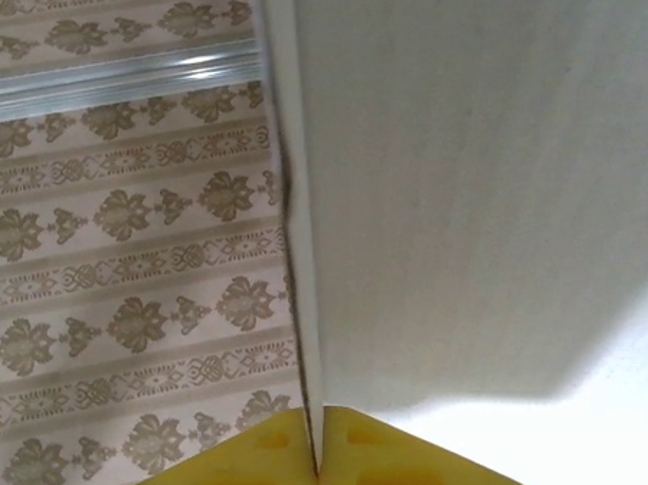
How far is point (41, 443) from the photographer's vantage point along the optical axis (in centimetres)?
64.6

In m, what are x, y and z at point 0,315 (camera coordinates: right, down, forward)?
(-0.394, 0.090, 0.673)

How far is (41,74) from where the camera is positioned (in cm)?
70.5

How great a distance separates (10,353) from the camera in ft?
2.182

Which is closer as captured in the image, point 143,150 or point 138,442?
point 138,442

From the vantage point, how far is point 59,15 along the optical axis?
2.020ft

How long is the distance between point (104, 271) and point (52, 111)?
23.0 centimetres

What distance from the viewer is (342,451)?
79 millimetres

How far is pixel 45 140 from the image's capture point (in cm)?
72.4

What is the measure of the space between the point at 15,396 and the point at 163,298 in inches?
8.03

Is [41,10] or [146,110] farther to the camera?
[146,110]

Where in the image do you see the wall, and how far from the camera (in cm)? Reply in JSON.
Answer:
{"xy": [61, 241], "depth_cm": 69.9}

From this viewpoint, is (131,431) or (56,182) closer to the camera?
(131,431)

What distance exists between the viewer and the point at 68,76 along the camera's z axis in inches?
28.02

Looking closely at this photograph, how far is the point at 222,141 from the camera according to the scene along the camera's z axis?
745mm

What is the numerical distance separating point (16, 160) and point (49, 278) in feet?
0.541

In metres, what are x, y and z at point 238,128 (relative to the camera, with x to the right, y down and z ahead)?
(-0.116, -0.153, 0.750)

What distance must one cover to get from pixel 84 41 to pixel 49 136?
0.455 ft
